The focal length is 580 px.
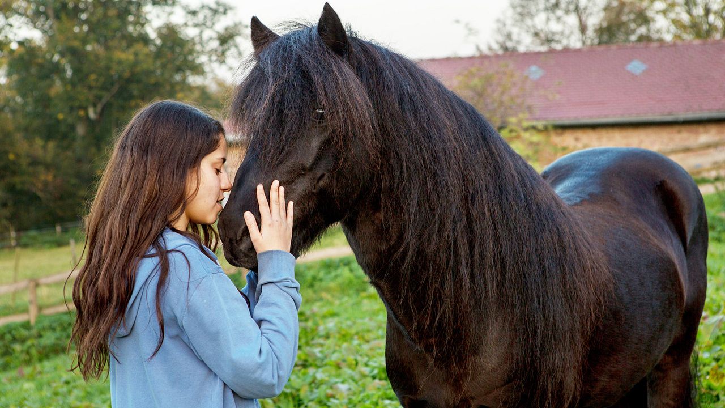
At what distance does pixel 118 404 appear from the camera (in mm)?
1600

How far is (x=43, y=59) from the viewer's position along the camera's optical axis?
21266 millimetres

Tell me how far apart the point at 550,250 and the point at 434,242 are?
47 cm

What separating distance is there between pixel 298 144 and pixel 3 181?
73.7 ft

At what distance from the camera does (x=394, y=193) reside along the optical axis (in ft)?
5.61

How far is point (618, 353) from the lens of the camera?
90.0 inches

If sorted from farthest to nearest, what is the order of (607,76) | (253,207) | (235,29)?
(235,29)
(607,76)
(253,207)

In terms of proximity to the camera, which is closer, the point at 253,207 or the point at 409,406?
the point at 253,207

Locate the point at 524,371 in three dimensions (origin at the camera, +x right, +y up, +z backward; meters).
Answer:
(0.54, -0.56, -1.93)

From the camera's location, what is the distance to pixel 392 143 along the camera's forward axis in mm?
1688

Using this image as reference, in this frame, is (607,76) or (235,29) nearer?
(607,76)

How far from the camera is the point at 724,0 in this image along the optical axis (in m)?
24.9

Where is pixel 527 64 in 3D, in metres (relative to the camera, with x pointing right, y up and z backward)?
(5.77, 4.88, -20.23)

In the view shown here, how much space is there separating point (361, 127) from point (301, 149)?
18cm

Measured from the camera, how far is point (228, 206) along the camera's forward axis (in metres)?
1.53

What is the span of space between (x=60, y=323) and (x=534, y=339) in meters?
8.67

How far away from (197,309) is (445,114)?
91 centimetres

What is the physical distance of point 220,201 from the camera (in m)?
1.75

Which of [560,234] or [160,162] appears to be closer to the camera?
[160,162]

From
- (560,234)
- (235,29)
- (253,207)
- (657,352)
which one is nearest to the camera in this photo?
(253,207)

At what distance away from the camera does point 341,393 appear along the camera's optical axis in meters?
3.91

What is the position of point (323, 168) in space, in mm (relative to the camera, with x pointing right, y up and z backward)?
(-108, 97, -1583)

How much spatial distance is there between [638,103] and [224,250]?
18.9 meters
